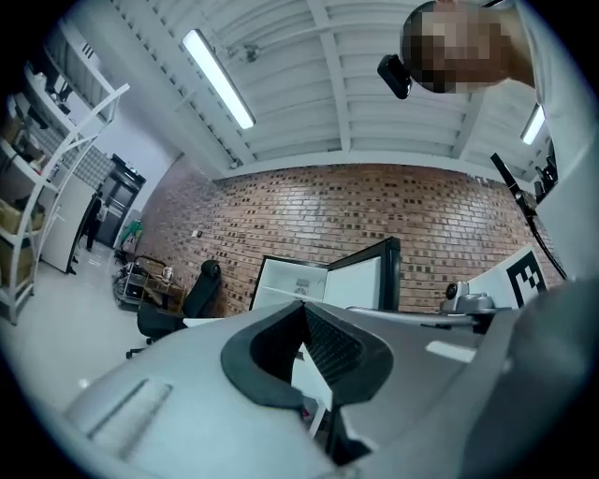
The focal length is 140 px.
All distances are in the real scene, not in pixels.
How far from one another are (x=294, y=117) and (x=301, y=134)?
24.6cm

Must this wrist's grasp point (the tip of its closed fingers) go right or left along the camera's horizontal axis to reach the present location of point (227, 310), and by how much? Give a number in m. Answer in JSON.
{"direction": "left", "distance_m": 0.674}

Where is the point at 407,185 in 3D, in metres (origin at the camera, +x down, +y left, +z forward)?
(-0.448, -0.975, 1.073)

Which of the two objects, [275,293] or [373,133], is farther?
[373,133]

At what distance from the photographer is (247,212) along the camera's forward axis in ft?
5.036

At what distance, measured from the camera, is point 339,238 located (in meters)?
1.084

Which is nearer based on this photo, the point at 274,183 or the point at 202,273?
the point at 202,273

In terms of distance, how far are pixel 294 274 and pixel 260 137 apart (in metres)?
1.933

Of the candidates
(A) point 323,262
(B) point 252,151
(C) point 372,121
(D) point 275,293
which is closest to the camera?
(D) point 275,293

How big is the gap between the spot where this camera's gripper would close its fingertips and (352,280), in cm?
30.7

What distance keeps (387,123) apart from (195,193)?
3.214 meters

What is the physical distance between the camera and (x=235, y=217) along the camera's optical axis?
62.02 inches

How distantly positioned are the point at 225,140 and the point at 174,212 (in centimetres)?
186.8

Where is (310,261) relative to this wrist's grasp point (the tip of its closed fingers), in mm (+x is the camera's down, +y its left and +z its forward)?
(156, -65, 971)

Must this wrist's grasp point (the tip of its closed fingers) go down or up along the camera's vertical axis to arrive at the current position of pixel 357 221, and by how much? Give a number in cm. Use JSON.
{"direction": "up", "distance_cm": 16.2}

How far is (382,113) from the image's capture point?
3.570 feet

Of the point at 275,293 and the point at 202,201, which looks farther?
the point at 202,201

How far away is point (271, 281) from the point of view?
82.1 cm

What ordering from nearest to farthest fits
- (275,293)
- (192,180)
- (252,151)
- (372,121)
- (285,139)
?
(275,293)
(372,121)
(285,139)
(252,151)
(192,180)

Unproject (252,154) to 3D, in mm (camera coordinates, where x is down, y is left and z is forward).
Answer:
(-1316, 800, 2078)

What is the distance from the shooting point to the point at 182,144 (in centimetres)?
150.8

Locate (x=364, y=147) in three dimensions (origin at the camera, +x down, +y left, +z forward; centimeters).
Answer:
(-105.8, -77.0, 146.5)

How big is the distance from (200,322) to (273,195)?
1311 mm

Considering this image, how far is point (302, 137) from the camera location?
5.408ft

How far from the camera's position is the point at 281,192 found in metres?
1.500

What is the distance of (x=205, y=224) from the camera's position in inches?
68.28

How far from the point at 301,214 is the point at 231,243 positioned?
0.811 metres
